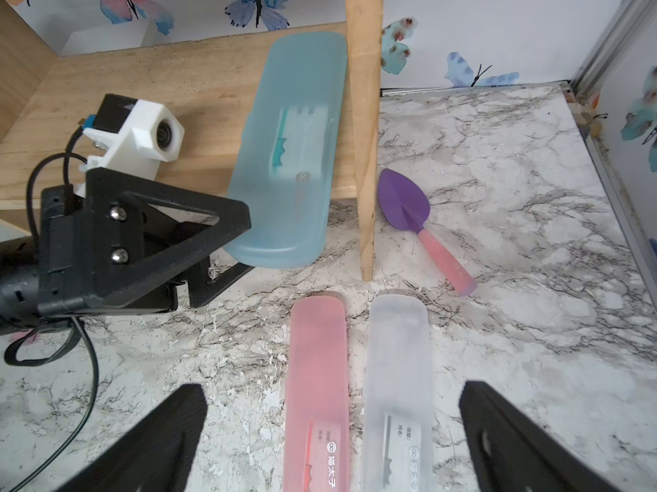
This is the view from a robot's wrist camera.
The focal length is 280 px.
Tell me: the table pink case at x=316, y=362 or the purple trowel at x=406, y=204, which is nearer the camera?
The table pink case.

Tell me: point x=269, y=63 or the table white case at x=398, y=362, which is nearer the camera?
Point x=269, y=63.

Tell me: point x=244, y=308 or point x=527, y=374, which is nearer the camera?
Point x=527, y=374.

